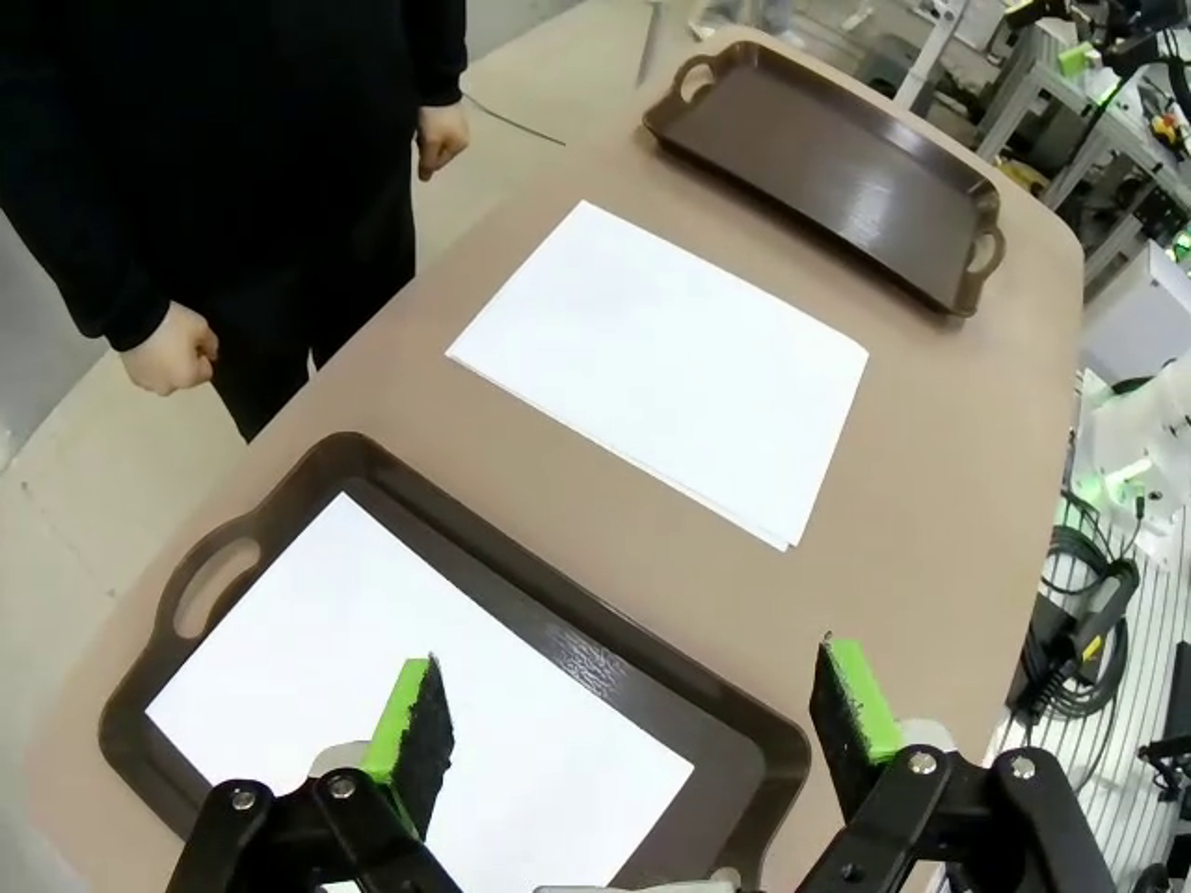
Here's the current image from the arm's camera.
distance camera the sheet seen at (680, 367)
20.9 inches
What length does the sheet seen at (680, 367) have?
11.7 inches
